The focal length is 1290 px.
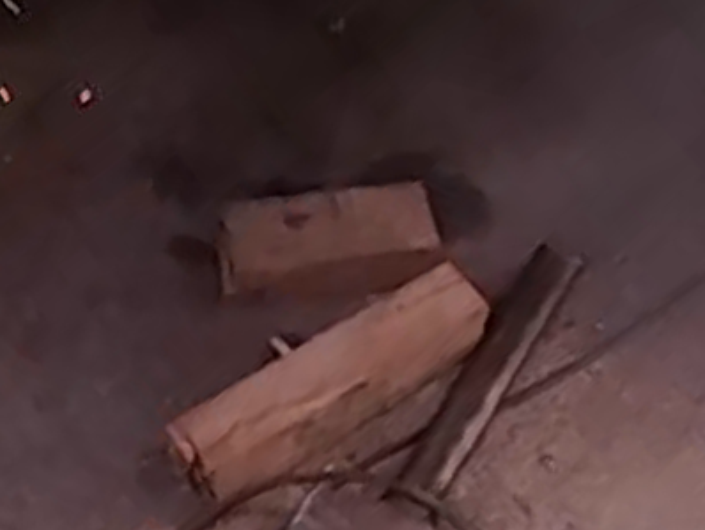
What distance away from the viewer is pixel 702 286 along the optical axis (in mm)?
941

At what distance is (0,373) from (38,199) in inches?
6.42

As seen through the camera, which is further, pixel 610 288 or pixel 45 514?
pixel 610 288

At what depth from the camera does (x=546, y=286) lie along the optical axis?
3.073ft

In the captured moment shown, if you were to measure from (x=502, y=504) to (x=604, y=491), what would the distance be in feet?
0.23

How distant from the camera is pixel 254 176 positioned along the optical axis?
1014 millimetres

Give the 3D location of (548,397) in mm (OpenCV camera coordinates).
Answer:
(137, 93, 893)

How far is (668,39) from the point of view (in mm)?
1177

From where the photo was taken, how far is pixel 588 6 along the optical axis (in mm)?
1181

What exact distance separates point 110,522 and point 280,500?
109 mm

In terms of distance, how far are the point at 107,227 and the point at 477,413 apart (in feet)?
1.06

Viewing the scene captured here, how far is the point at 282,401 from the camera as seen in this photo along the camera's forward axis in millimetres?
803

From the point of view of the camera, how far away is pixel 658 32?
117.6 centimetres

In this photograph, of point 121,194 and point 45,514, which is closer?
point 45,514

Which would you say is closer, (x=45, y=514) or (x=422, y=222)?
(x=45, y=514)

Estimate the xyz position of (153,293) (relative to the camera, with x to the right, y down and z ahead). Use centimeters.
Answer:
(-14.4, 2.1, 94.0)

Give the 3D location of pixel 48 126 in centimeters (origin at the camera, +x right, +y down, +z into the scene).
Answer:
(-23.9, -10.8, 103.3)

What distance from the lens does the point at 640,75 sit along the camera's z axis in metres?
1.17

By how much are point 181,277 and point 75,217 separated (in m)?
0.11

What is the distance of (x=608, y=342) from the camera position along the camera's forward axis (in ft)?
3.04

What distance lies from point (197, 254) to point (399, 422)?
0.20 meters
